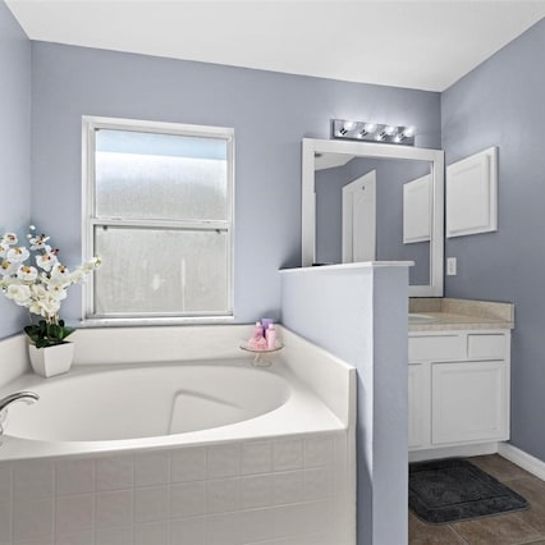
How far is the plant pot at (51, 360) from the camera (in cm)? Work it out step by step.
Edges: (28, 359), (73, 359)
Actual span: about 21.9 cm
Apparent span = 73 - 28 = 45 px
Focal length: about 370 px
Distance = focal length * actual span / apparent span = 370 * 21.9 / 45 = 180.1 cm
